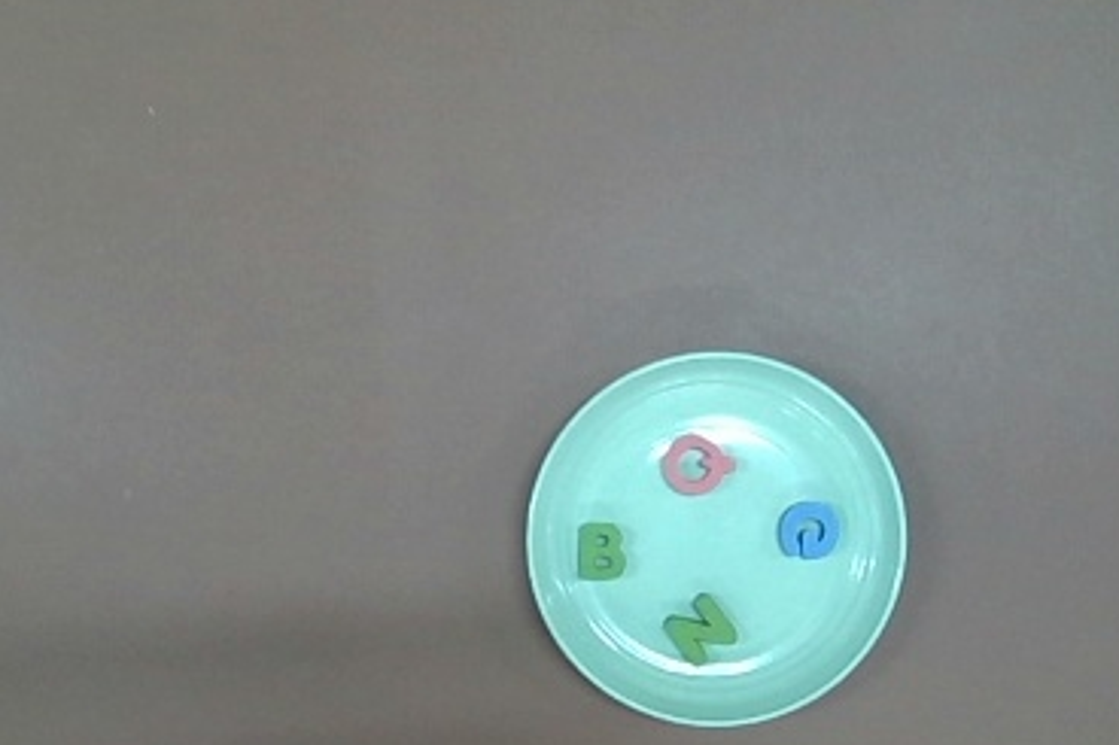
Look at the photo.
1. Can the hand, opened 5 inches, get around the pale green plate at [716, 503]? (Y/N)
N
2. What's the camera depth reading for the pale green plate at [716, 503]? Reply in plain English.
Its depth is about 25.1 inches.
